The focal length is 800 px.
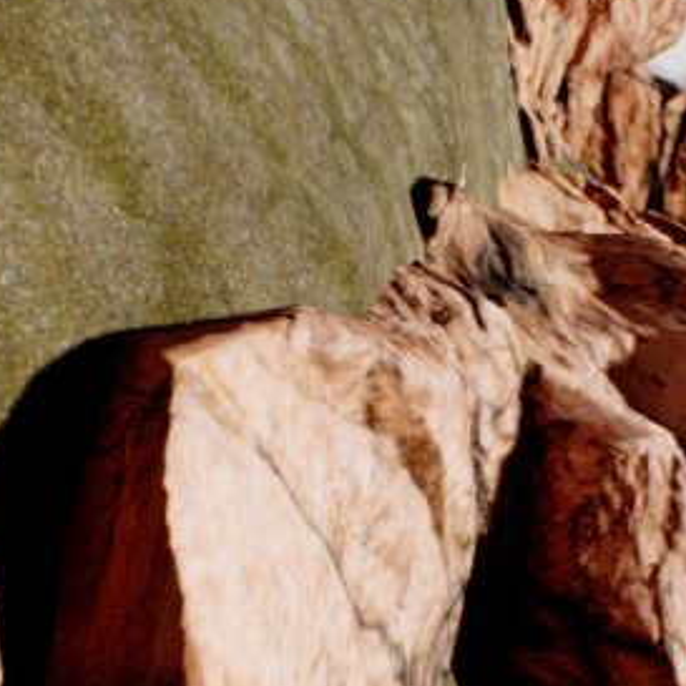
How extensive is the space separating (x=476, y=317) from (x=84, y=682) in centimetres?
980

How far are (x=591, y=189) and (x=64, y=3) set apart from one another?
3713 centimetres

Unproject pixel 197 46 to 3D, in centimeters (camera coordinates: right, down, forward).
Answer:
(-203, -413, 1099)

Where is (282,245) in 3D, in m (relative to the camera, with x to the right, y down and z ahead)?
(-0.85, -1.39, 11.14)

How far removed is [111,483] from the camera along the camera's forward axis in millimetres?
6820

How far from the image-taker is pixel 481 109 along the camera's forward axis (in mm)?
25462

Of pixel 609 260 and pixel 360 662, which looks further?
pixel 609 260

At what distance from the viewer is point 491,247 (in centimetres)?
1817

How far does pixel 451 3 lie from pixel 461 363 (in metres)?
14.8

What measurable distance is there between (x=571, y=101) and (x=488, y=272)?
4476 centimetres

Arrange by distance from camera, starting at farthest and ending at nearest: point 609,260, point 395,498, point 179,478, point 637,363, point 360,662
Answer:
point 609,260, point 637,363, point 395,498, point 360,662, point 179,478

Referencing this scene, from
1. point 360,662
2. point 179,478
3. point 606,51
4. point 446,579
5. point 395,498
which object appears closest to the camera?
point 179,478

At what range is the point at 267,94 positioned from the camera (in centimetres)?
1224

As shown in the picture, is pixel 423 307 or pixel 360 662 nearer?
pixel 360 662

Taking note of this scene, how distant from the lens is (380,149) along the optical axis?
15396 millimetres

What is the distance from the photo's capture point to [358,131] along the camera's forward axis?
14.7 metres

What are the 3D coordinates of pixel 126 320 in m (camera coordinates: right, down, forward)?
(-2.23, -0.25, 8.22)

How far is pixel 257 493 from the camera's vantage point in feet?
25.1

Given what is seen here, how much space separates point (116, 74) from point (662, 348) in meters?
14.0

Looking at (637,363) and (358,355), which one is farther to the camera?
(637,363)

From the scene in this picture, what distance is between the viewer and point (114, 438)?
717cm

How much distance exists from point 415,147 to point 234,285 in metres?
9.61

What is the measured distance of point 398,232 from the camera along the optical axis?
15.5 m
